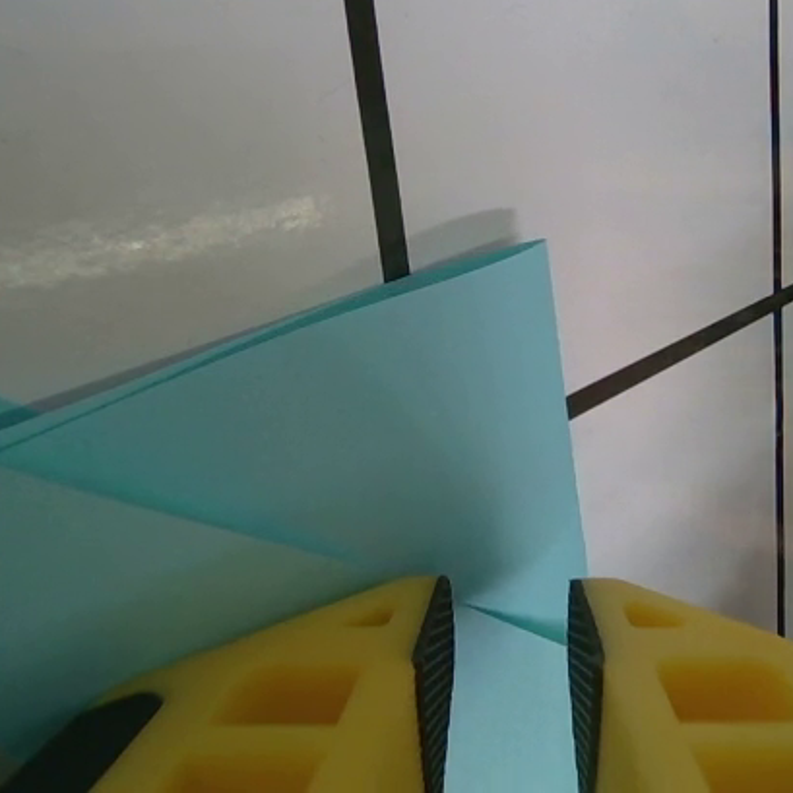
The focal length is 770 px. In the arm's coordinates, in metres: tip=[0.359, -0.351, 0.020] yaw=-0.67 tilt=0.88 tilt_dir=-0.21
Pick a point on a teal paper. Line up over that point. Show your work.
Teal paper: at (382, 429)
Going straight down, the gripper lands at: (462, 590)
Offset right in the image ≈ -0.014 m
Offset up in the image ≈ 0.024 m
Image right, in the arm's axes = (cos(yaw), sin(yaw)) = (cos(-0.67), sin(-0.67)) = (0.784, -0.621)
Image up, in the arm's axes = (-sin(yaw), cos(yaw)) = (0.621, 0.784)
Move = offset right × image right + offset up × image up = -0.014 × (0.784, -0.621) + 0.024 × (0.621, 0.784) = (0.004, 0.028) m
New position = tip + move = (0.359, -0.351) + (0.004, 0.028) = (0.363, -0.323) m
Distance to move = √(0.004² + 0.028²) = 0.028 m
Already lined up (within 0.02 m)? 0.028 ≥ 0.02, so no
